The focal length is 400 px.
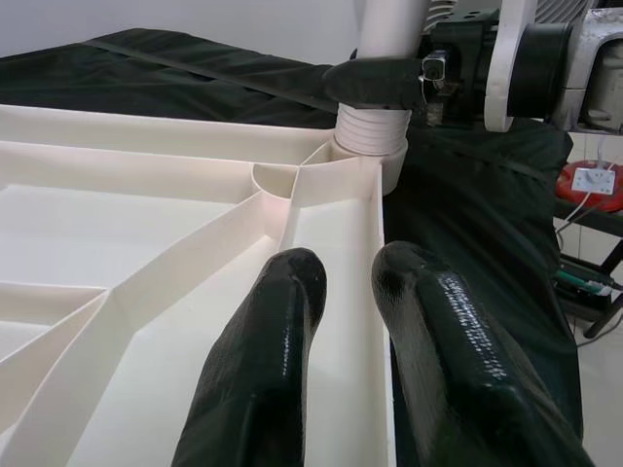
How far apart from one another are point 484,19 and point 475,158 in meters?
0.142

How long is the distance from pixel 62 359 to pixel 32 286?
0.046 metres

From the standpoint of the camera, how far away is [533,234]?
0.249 meters

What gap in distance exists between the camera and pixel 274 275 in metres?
0.080

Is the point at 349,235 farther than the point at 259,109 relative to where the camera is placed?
No

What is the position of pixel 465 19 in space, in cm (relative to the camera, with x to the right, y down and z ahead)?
(8.2, -11.3, 20.1)

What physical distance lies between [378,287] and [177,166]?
0.177m

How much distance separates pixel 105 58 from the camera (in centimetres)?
47.1

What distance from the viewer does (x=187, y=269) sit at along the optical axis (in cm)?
18.0

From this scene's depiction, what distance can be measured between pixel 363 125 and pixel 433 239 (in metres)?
0.081

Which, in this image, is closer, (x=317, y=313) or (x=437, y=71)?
(x=317, y=313)

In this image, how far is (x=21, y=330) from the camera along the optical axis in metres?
0.155

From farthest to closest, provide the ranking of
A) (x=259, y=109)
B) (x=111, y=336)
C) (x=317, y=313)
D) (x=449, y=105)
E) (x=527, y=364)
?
(x=259, y=109)
(x=449, y=105)
(x=111, y=336)
(x=317, y=313)
(x=527, y=364)

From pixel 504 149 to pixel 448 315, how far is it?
1.046 ft

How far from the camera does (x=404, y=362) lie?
0.077 metres

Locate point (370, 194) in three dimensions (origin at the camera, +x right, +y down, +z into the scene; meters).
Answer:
(0.039, -0.026, 0.247)

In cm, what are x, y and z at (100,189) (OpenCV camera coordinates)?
(-13.0, -2.9, 24.6)

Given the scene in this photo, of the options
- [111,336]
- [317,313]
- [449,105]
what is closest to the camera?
[317,313]

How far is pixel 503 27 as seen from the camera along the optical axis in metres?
0.189

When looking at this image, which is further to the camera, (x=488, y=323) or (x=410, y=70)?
(x=410, y=70)

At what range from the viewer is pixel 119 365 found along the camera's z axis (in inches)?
6.04

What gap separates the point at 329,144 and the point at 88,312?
0.543ft

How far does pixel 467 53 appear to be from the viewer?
19.8 cm
